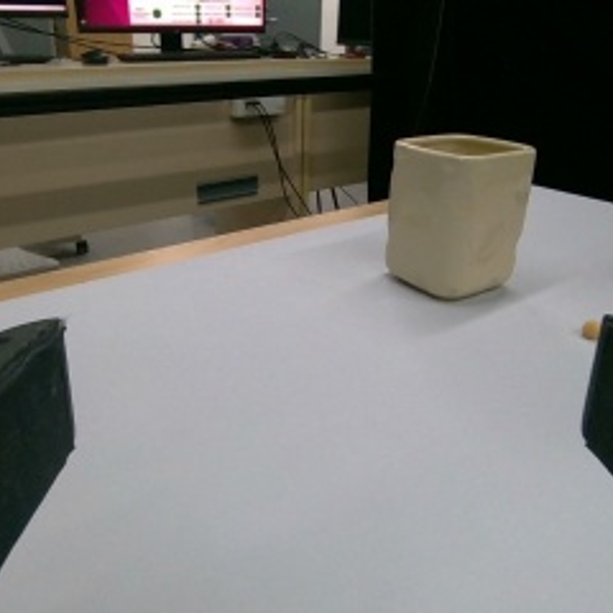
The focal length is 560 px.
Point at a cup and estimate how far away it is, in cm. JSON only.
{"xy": [463, 174], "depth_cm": 37.1}
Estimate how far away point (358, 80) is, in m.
1.46
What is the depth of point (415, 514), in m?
0.23
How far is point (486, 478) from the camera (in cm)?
25.1
